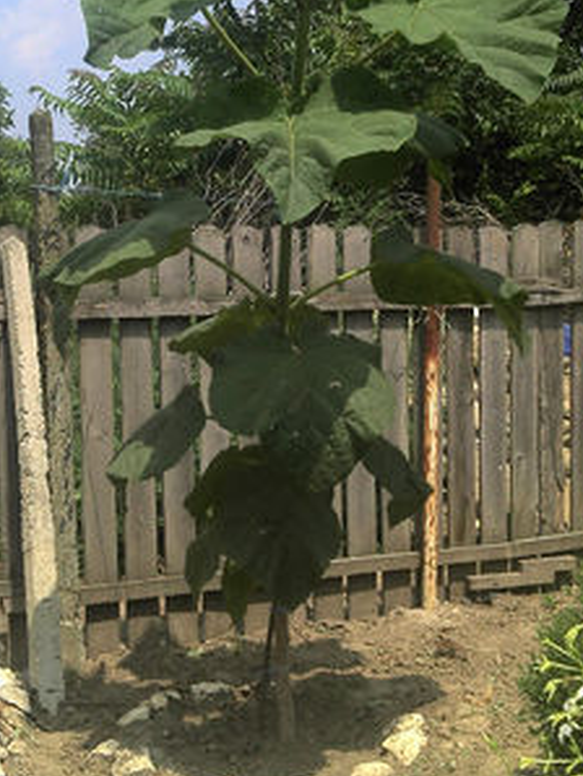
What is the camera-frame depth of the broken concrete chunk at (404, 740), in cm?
398.6
